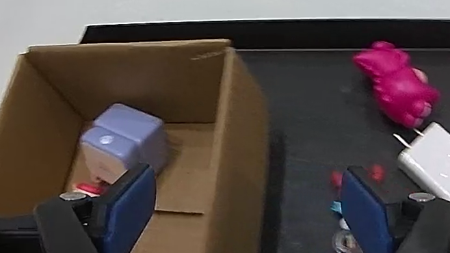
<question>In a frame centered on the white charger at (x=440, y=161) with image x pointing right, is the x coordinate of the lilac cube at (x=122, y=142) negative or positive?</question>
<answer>negative</answer>
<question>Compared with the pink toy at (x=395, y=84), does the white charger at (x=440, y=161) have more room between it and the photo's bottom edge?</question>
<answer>no</answer>
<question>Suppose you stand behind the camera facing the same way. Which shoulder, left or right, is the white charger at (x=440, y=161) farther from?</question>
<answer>left</answer>
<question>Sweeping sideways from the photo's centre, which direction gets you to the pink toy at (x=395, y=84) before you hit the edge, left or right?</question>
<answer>right</answer>
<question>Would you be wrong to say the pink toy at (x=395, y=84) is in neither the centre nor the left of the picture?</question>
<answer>no</answer>
